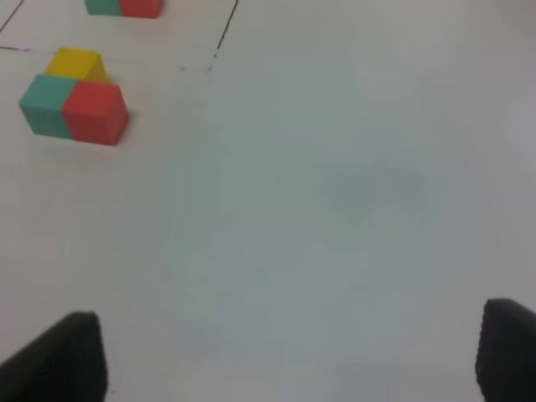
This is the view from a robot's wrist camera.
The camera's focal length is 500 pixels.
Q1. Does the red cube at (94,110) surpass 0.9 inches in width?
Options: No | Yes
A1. Yes

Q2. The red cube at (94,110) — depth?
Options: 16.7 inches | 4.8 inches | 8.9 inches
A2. 16.7 inches

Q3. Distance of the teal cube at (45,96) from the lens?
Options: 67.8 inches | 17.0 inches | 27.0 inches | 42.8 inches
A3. 17.0 inches

